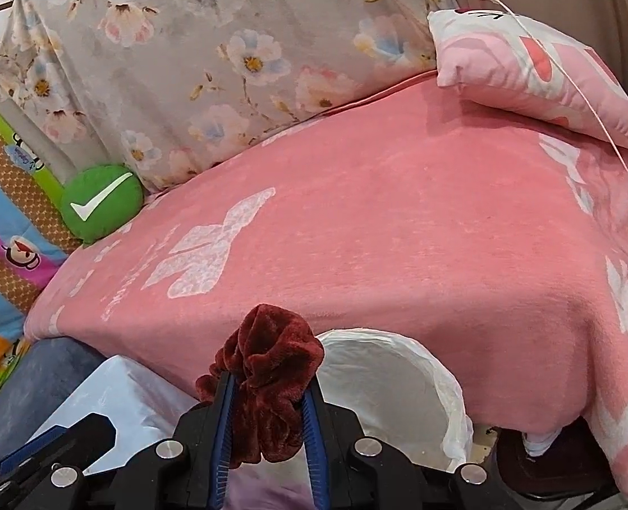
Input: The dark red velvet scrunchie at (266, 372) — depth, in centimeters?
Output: 10.4 centimeters.
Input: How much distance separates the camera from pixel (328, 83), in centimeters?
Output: 83.8 centimeters.
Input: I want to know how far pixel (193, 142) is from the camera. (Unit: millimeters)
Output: 1063 millimeters.
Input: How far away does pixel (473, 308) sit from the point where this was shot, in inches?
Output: 11.1 inches.
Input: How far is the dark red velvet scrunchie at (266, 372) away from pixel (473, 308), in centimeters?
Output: 23.7 centimeters.
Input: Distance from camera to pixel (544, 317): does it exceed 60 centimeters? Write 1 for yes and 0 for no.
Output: 0
